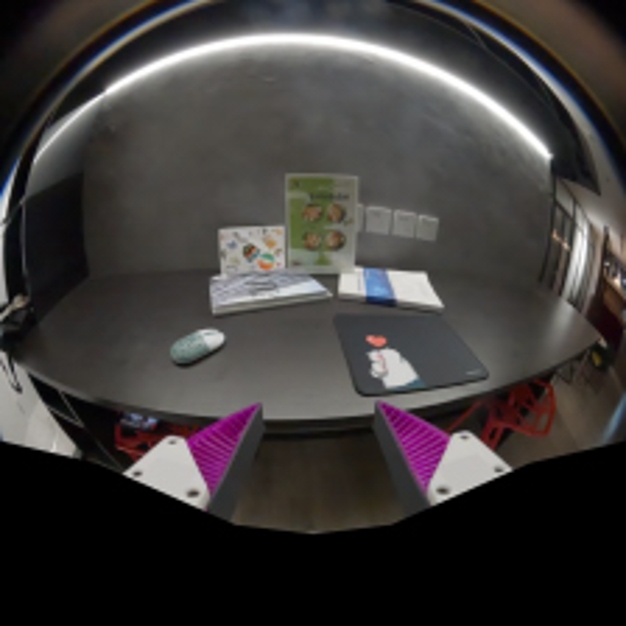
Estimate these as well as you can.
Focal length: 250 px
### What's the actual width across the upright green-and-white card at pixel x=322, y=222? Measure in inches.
8.3in

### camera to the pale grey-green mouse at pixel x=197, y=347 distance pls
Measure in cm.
38.6cm

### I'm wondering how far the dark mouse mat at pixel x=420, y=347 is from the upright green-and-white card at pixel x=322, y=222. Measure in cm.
45.5cm

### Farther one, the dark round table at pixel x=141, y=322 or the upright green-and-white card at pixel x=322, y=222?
The upright green-and-white card

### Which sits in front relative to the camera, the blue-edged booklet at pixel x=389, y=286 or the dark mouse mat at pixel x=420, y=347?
The dark mouse mat

